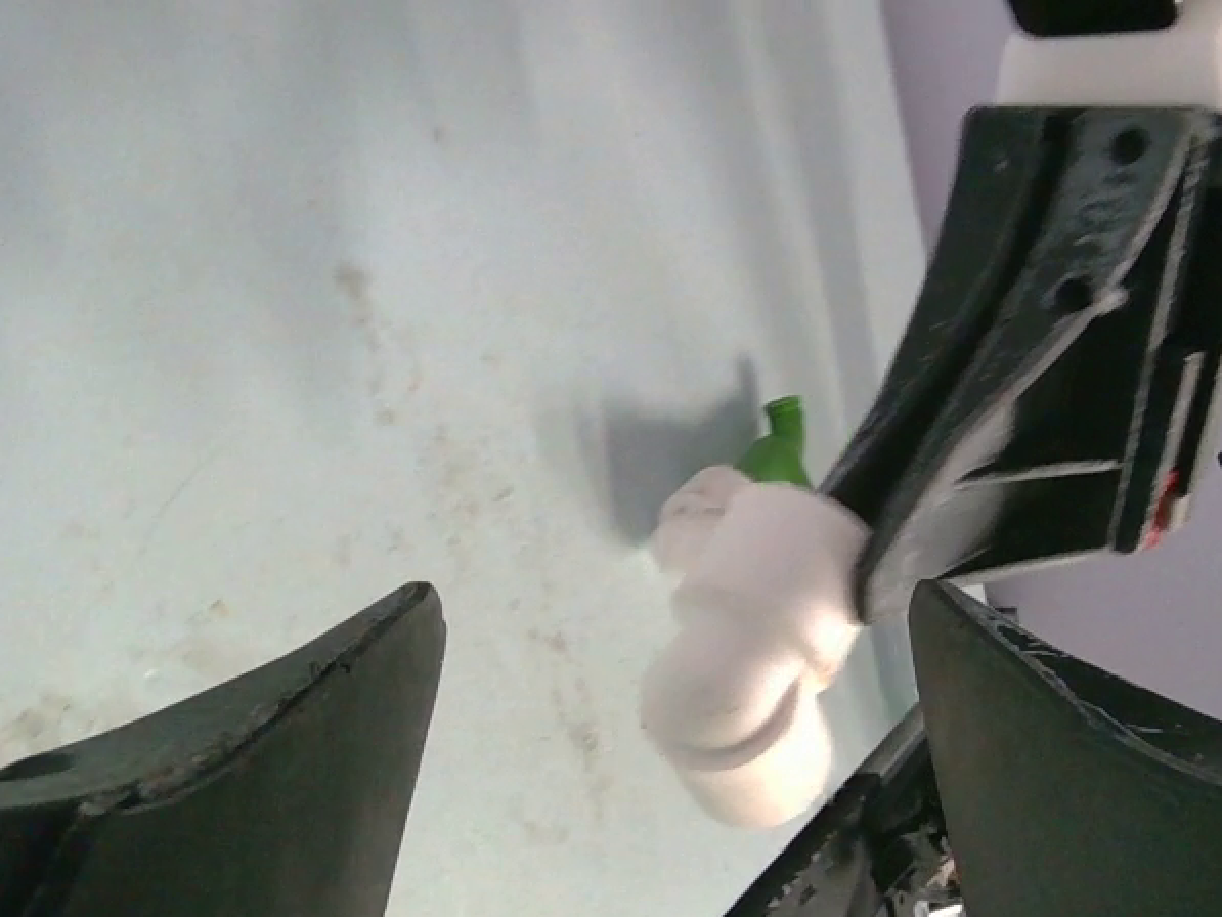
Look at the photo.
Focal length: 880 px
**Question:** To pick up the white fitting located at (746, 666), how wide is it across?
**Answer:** 33 millimetres

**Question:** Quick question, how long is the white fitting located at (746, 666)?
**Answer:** 69 millimetres

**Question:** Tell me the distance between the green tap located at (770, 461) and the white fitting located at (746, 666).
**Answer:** 258 millimetres

